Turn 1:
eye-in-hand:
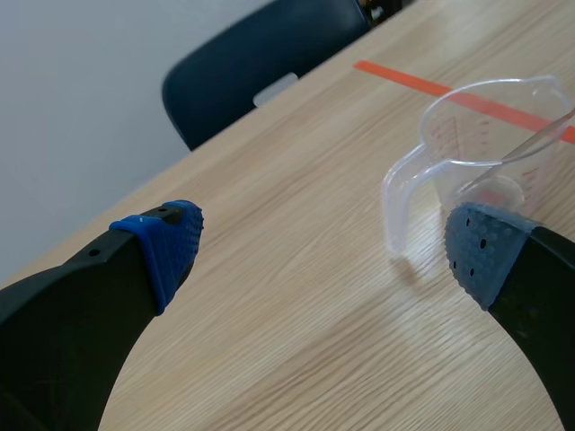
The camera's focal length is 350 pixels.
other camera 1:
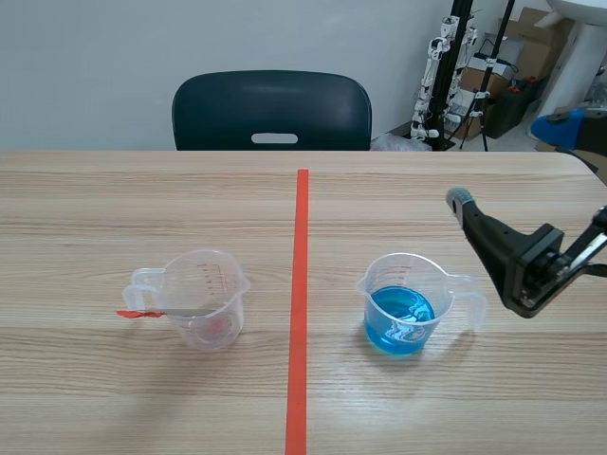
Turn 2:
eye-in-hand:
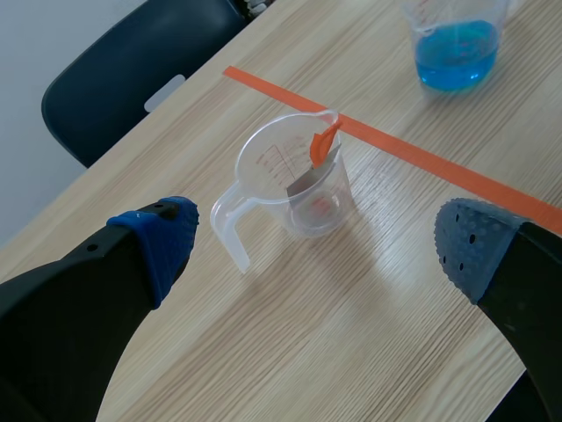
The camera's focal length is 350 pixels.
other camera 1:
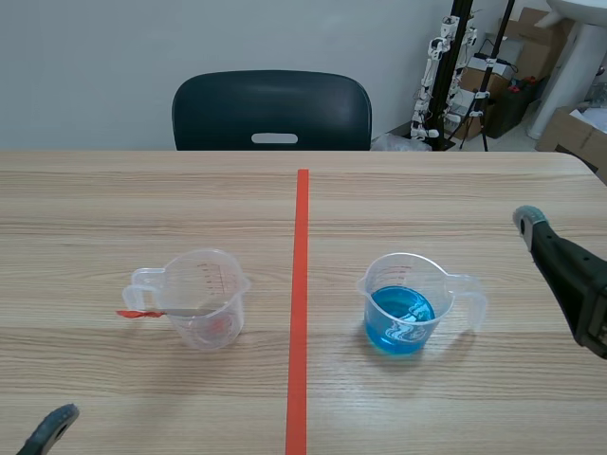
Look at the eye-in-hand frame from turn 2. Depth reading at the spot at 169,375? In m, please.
0.314 m.
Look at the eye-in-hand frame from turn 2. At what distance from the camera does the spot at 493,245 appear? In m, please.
0.089 m.
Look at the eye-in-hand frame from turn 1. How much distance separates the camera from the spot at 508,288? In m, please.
0.090 m.
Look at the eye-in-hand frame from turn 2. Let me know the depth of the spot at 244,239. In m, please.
0.365 m.
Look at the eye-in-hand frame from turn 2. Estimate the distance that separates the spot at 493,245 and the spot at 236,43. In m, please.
0.605 m.
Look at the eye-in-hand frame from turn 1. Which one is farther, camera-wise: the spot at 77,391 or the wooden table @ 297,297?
The wooden table @ 297,297.
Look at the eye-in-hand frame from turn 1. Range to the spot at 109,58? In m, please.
0.903 m.
